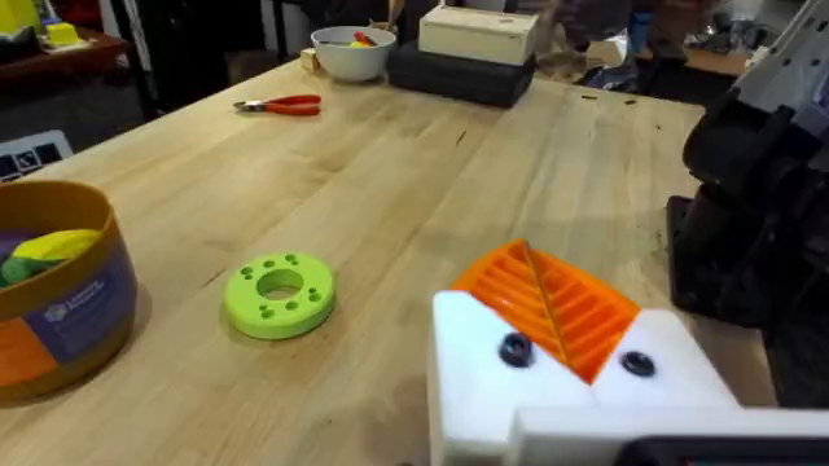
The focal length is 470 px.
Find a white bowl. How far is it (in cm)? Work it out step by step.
Location: (352, 53)
Endpoints: (316, 54), (387, 54)
Apparent size = 387 - 316 = 71 px
Physical size: about 12.2 cm
Depth = focal length * physical size / apparent size = 470 * 12.2 / 71 = 80.8 cm
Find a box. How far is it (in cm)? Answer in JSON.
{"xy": [479, 33], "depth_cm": 77.0}
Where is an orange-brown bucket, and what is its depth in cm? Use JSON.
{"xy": [52, 311], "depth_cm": 28.1}
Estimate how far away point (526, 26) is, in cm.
77.5
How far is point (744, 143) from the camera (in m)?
0.358
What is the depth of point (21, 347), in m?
0.280
